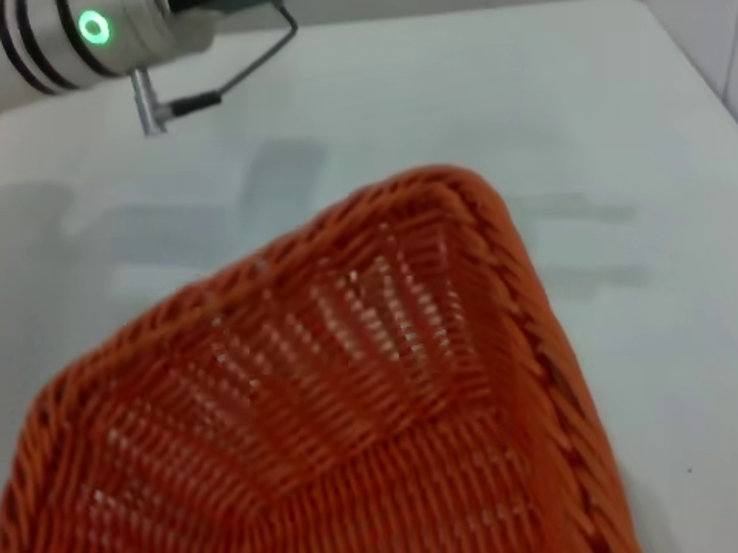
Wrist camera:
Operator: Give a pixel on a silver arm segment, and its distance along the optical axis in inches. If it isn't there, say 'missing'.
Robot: column 74, row 22, 17.5 inches
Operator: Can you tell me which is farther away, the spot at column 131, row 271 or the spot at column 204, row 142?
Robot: The spot at column 204, row 142
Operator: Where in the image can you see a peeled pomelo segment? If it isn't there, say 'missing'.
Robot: missing
